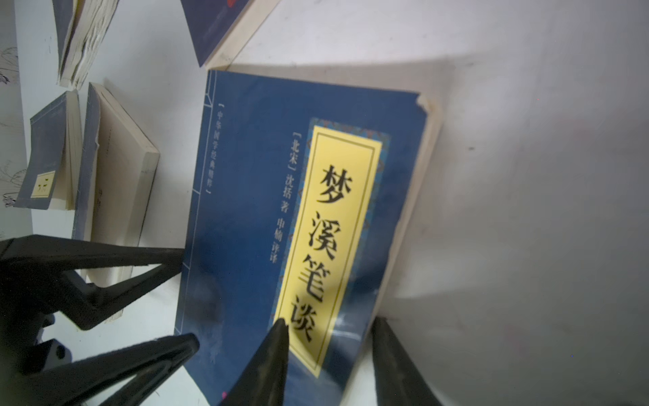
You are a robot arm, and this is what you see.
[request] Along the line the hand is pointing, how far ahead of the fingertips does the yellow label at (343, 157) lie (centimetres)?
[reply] 2.3 centimetres
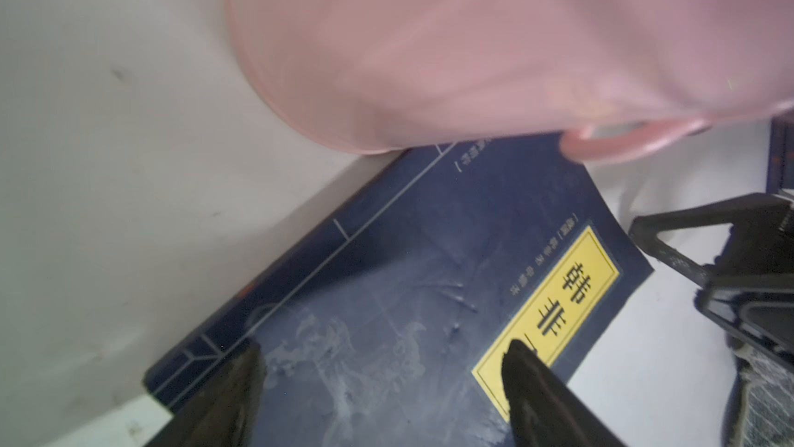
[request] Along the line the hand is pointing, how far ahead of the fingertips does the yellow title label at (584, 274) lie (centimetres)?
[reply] 5.8 centimetres
